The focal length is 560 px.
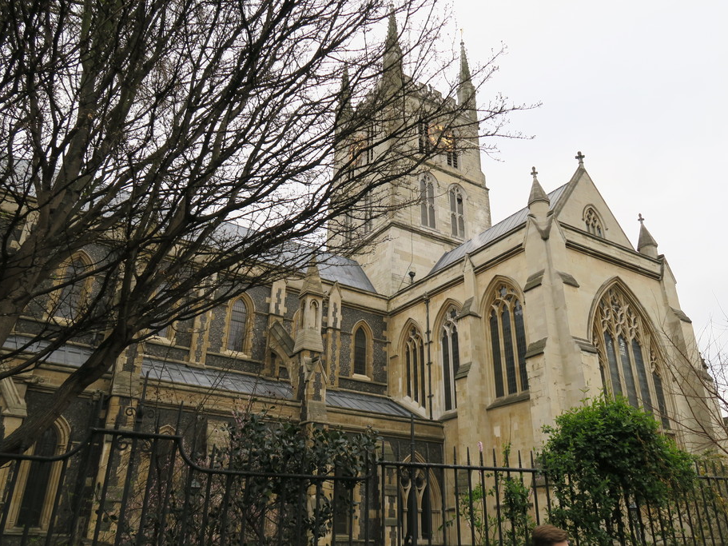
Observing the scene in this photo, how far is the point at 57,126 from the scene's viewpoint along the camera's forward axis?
13.0ft

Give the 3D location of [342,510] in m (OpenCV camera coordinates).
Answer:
(-0.18, 1.97, 4.62)

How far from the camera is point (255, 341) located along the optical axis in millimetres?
18845

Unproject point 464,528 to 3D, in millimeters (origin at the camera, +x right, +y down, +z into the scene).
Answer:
(2743, 6937, 15136)

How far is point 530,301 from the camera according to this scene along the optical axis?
15751 mm

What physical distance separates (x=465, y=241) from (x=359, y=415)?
13178 mm

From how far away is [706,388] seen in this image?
9705mm

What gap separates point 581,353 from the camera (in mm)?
14415

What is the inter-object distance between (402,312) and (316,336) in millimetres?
6645

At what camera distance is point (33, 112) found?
4095 mm

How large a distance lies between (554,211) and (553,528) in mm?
14175

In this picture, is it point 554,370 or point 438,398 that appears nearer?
point 554,370

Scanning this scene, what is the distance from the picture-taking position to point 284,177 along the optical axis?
4648 millimetres

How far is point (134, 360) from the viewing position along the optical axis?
13453 mm

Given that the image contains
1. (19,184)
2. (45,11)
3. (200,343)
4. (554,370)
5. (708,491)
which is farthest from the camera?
(200,343)

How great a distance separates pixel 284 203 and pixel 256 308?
14.6 meters

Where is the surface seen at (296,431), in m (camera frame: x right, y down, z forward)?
(-0.58, 1.37, 4.83)

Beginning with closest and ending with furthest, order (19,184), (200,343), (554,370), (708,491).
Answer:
(19,184), (708,491), (554,370), (200,343)

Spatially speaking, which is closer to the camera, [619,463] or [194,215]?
[194,215]

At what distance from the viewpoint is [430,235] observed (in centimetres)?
2609

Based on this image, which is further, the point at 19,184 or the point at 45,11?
the point at 19,184

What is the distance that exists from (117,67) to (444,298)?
54.7 ft

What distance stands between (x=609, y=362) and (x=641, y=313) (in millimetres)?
2507
